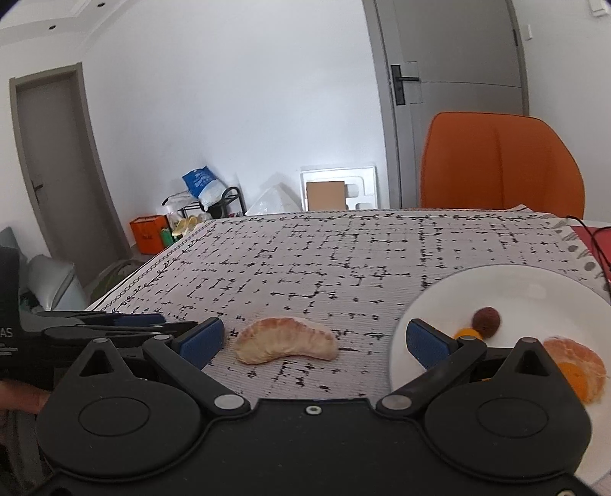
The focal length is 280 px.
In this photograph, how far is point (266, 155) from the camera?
68.10 inches

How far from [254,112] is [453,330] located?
175.5cm

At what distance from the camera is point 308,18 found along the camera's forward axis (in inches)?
47.84

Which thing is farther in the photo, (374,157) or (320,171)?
(320,171)

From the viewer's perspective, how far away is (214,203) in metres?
1.79

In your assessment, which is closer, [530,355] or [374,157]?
[530,355]

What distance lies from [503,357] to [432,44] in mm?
1634

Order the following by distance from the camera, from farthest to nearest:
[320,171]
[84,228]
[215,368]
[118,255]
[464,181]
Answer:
[118,255], [84,228], [320,171], [464,181], [215,368]

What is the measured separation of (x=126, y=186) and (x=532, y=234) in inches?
112.26

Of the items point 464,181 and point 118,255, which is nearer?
point 464,181

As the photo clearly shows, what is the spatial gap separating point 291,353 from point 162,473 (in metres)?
0.19

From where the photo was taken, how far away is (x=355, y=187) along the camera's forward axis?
1.63 metres

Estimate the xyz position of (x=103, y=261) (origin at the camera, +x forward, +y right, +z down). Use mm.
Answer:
(2104, -1937, 84)

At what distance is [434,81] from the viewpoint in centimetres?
121.3

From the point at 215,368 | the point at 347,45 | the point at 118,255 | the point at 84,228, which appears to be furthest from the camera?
the point at 118,255

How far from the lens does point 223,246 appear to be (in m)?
0.43

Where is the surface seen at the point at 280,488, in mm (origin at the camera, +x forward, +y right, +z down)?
(34, -5, 38)

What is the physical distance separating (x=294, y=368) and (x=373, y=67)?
1.57m

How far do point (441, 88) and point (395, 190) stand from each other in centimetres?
65.7

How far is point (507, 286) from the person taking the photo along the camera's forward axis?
0.20 metres

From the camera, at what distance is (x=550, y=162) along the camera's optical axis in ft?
1.65

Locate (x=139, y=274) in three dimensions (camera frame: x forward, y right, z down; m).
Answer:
(0.399, -0.281, 0.037)

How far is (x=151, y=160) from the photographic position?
1983 mm
